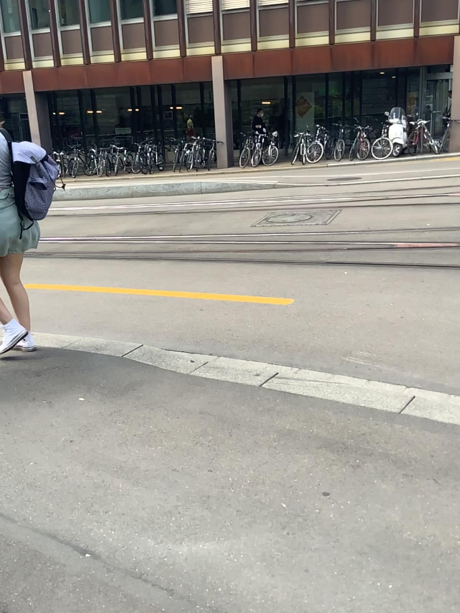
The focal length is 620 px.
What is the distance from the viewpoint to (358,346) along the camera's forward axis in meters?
3.96

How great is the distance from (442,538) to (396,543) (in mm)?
162

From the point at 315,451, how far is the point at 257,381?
839mm

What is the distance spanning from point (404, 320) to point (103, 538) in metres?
2.77

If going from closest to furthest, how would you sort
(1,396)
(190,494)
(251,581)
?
(251,581) → (190,494) → (1,396)

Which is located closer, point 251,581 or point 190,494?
point 251,581

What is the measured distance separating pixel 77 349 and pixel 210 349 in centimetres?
89

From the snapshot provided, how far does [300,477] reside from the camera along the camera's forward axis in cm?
250

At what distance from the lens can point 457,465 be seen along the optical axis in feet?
8.27

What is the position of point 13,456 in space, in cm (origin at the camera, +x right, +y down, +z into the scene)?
(-96, 67, 277)

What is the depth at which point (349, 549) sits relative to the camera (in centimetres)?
208

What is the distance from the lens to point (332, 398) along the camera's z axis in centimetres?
321

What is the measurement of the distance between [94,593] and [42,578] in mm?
203

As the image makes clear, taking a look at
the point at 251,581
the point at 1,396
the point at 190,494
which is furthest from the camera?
the point at 1,396

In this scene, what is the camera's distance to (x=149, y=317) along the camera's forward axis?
4.91 m

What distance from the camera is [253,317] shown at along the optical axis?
4663 mm

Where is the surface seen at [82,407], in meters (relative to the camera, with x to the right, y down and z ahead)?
(-0.76, 0.53, 3.23)

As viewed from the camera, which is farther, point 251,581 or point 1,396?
point 1,396

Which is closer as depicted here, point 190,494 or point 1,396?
point 190,494

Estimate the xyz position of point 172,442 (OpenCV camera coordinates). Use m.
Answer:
(-0.26, 0.62, 2.83)

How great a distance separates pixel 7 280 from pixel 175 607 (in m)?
2.83

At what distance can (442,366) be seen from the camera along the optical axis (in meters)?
3.55

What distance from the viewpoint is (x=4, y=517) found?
236 cm
